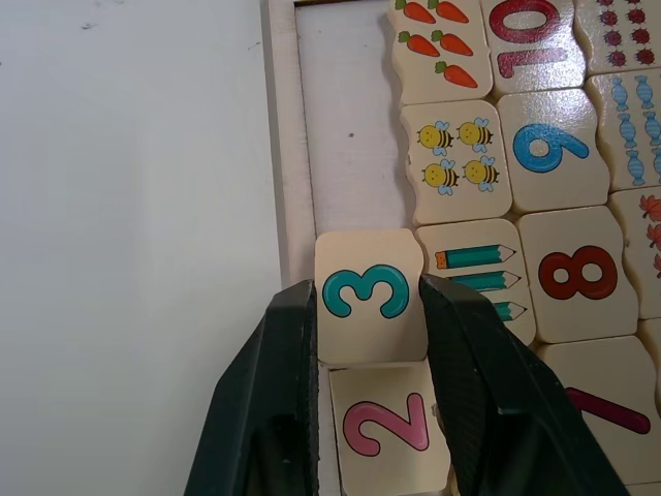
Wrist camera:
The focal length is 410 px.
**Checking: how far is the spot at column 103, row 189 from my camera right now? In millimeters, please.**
123 mm

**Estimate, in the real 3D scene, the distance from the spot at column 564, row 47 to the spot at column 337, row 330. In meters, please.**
0.108 m

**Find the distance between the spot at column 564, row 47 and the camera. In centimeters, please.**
12.1 cm

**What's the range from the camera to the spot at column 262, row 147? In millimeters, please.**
123 mm

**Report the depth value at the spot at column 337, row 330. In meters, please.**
0.095 m

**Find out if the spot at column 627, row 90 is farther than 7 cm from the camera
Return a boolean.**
true

